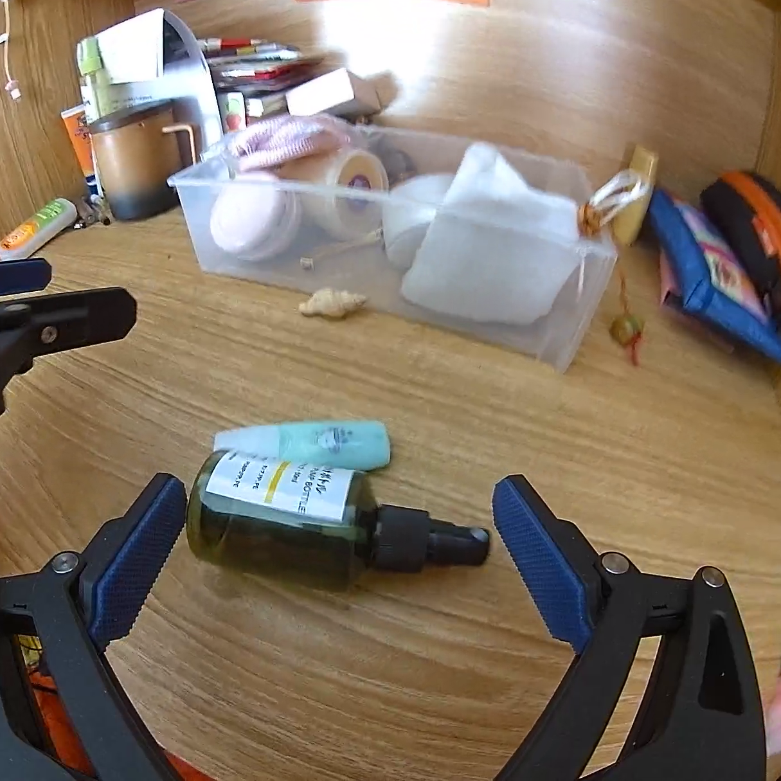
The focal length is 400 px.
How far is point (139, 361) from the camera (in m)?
0.211
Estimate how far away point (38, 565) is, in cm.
12.4
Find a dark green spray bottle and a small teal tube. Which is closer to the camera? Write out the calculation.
Dark green spray bottle: at (299, 524), depth ≈ 10.7 cm
Small teal tube: at (319, 444), depth ≈ 15.6 cm
Depths: 10.7 < 15.6
Closer: dark green spray bottle
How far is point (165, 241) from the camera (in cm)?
31.4
